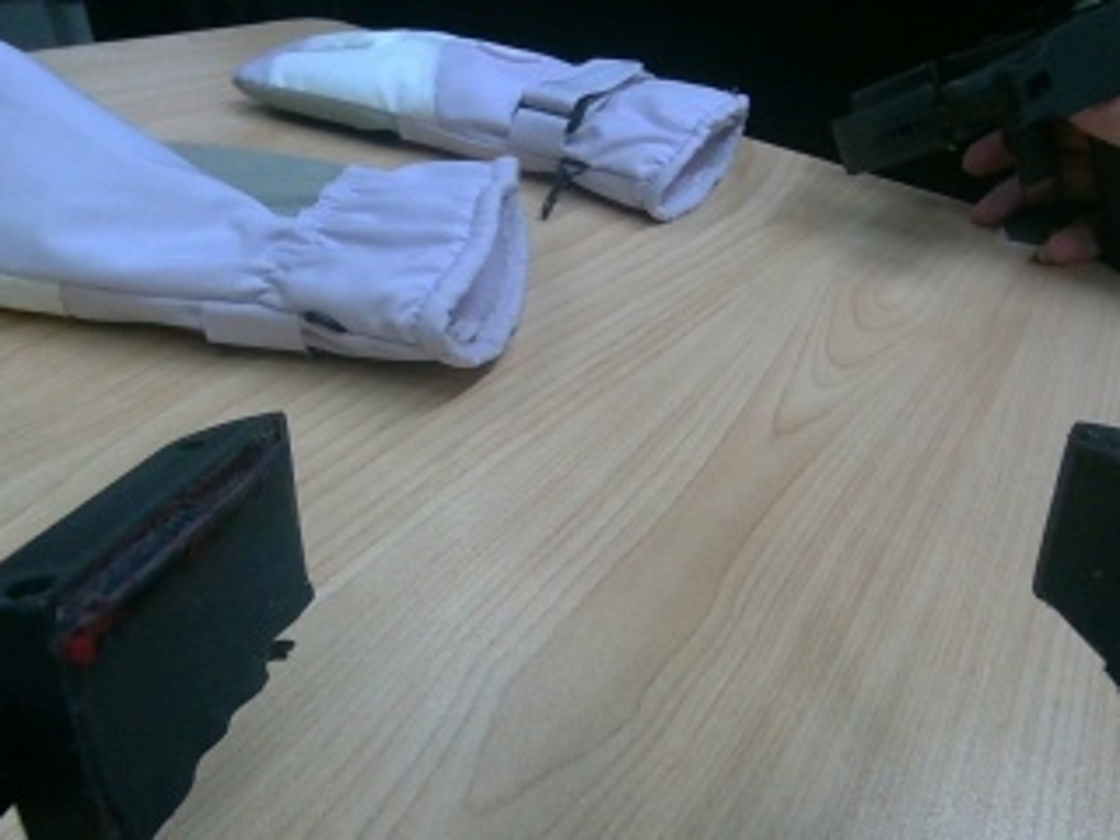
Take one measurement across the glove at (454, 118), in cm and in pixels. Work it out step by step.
True span ≈ 24.1 cm
Opposite edges: (238, 85), (729, 160)
Apparent span = sqrt((729 - 238)^2 + (160 - 85)^2) = 497 px
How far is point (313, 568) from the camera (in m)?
0.159
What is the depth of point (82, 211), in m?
0.202
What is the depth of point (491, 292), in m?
0.227
